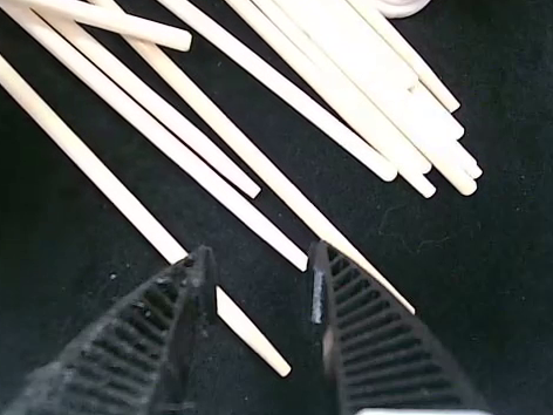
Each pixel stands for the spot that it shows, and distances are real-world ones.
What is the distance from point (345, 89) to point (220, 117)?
0.043 m

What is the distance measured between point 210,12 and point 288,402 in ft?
0.410

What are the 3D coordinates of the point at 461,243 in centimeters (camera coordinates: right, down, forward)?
(6.2, 1.2, 18.3)

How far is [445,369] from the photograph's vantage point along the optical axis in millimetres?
93

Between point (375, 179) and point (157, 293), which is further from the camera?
point (375, 179)

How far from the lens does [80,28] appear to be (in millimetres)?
158

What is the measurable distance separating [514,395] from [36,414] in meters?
0.157

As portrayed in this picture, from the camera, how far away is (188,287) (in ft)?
0.383

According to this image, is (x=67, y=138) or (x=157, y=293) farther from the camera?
(x=67, y=138)

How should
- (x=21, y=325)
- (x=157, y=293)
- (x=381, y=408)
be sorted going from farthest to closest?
(x=21, y=325) > (x=157, y=293) > (x=381, y=408)

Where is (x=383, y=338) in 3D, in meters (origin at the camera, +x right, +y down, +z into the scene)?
(0.020, 0.024, 0.101)

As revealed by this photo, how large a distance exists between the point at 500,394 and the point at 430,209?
6.5cm

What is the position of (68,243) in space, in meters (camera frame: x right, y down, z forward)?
(-0.060, 0.010, 0.153)

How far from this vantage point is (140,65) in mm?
163

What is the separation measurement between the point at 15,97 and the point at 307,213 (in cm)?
9.4

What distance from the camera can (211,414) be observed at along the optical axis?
0.520ft

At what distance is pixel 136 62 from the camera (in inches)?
6.41

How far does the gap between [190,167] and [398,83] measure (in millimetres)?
76

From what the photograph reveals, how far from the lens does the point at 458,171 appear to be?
0.600ft

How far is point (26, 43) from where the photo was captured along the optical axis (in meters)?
0.155

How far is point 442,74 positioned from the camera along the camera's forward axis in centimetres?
18.8

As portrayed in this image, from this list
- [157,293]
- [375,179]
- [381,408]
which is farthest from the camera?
[375,179]
